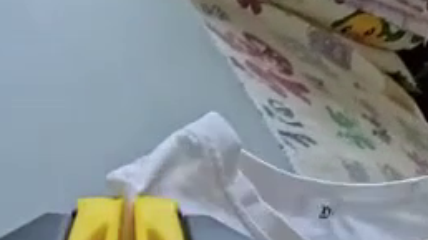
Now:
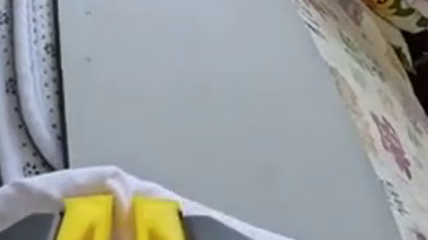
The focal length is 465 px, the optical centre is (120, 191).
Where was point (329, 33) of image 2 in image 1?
[316, 124]
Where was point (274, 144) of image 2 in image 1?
out of view
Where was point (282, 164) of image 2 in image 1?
out of view
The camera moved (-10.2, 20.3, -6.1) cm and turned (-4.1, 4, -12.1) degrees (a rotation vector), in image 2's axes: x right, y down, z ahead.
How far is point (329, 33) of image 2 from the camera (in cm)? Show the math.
In image 1: (316, 124)
Lens distortion: too large to triangulate
Depth: about 81.1 cm
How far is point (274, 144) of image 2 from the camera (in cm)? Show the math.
In image 1: out of view, so can't triangulate
Depth: about 36.4 cm
